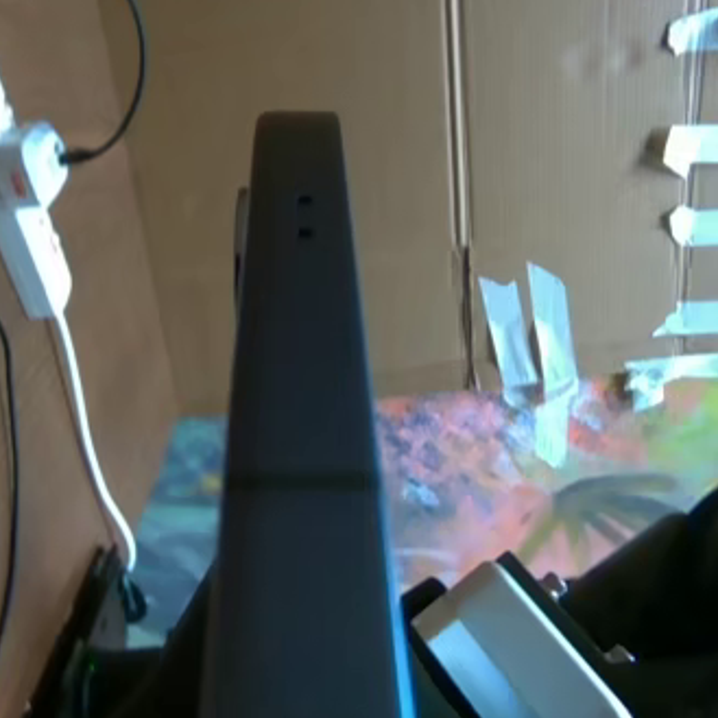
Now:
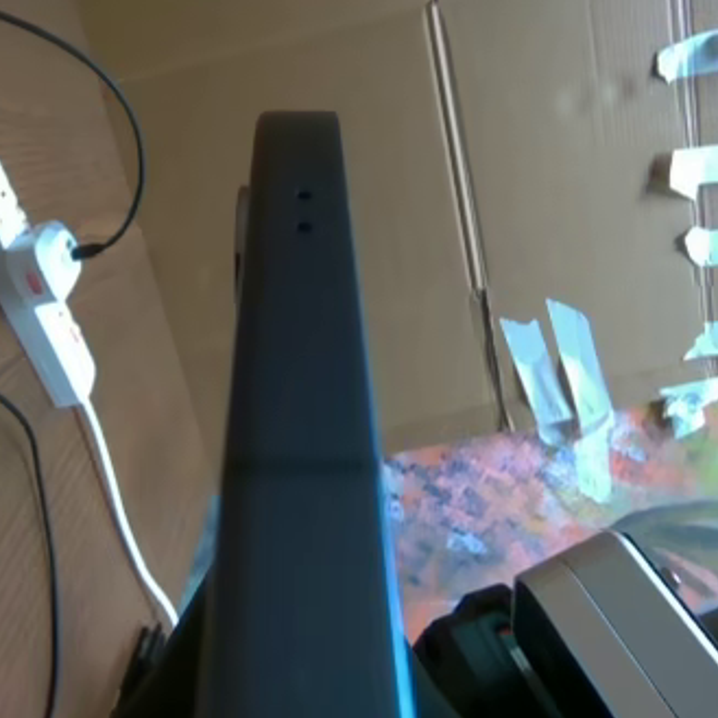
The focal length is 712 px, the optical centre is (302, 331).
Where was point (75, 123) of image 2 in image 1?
[68, 24]
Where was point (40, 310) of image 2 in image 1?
[21, 215]
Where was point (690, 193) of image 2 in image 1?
[682, 171]
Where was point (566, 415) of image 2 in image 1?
[532, 379]
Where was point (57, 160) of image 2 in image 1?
[47, 61]
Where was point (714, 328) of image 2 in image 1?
[686, 308]
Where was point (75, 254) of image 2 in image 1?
[62, 159]
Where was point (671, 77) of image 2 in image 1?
[679, 50]
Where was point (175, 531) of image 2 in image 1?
[137, 458]
